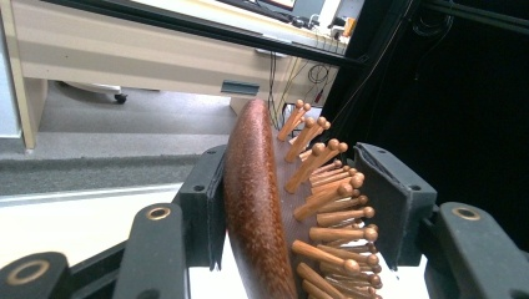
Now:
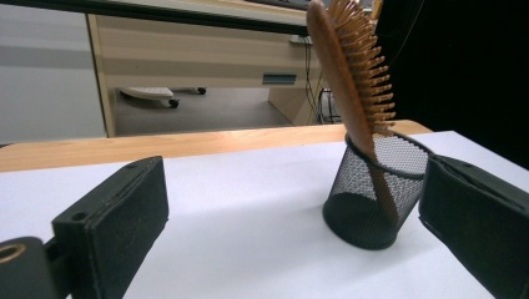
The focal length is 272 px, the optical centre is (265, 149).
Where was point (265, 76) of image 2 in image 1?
[224, 84]
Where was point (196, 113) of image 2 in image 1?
[145, 113]
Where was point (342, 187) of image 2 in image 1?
out of view
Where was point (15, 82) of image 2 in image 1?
out of view
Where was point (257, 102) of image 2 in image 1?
[217, 106]
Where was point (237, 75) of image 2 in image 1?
[193, 79]
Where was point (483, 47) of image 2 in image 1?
[447, 88]
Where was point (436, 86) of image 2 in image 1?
[398, 118]
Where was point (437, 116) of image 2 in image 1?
[396, 148]
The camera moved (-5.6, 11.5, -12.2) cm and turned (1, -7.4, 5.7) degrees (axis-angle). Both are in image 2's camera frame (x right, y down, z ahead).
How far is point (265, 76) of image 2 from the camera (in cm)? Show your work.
Same point in image 1: (224, 84)
Lens distortion: small
Without the rotation = (224, 84) rotated by (-1, 7.4, -5.7) degrees = (254, 92)
Disparity in y = 92 - 76 = 16 px
Pixels from centre = 92 - 149 = -57 px
Depth = (focal length * move down - pixels from centre * move ahead) / disparity = (272 * 11.5 - (-57) * (-12.2)) / 16 = (3128 - 695.4) / 16 = 2432.6 / 16 = 152.0 cm
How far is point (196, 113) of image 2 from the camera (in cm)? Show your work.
Same point in image 1: (145, 113)
Lens distortion: small
Without the rotation = (145, 113) rotated by (-1, 7.4, -5.7) degrees = (182, 129)
Disparity in y = 129 - 113 = 16 px
Pixels from centre = 129 - 149 = -20 px
Depth = (focal length * move down - pixels from centre * move ahead) / disparity = (272 * 11.5 - (-20) * (-12.2)) / 16 = (3128 - 244) / 16 = 2884 / 16 = 180.2 cm
